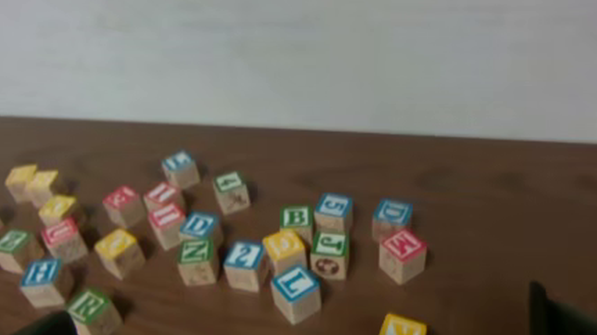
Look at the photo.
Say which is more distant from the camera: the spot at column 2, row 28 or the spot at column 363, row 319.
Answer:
the spot at column 2, row 28
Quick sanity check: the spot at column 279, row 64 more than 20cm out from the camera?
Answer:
yes
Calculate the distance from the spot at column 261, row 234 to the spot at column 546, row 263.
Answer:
26.3cm
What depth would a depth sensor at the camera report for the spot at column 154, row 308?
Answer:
39.4cm
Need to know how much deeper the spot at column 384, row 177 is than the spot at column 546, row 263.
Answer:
11.8cm
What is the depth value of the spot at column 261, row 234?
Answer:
45.2cm
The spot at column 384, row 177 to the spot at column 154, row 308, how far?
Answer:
27.5cm
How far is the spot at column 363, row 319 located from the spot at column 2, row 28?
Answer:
62.4cm
